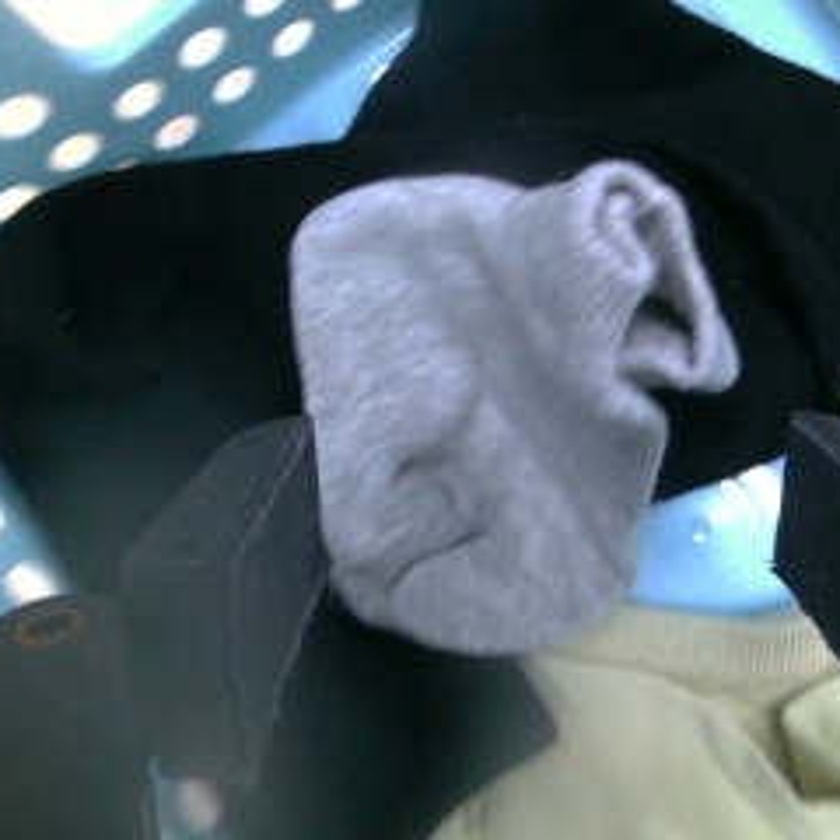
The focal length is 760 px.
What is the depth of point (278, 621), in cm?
7.9
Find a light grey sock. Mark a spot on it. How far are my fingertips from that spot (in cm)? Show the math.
Where the fingertips would meet: pixel (542, 463), depth ≈ 11.2 cm
Light grey sock: pixel (502, 306), depth ≈ 14.1 cm
Ahead = object depth - fingertip depth = 14.1 - 11.2 = 2.9 cm
Right of the fingertips ≈ -0.5 cm
Down from the fingertips ≈ -2.7 cm
Total distance = √(ahead² + right² + down²) = √(2.9² + (-0.5)² + (-2.7)²) = 4.0 cm
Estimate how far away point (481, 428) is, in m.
0.156
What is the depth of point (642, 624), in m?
0.167
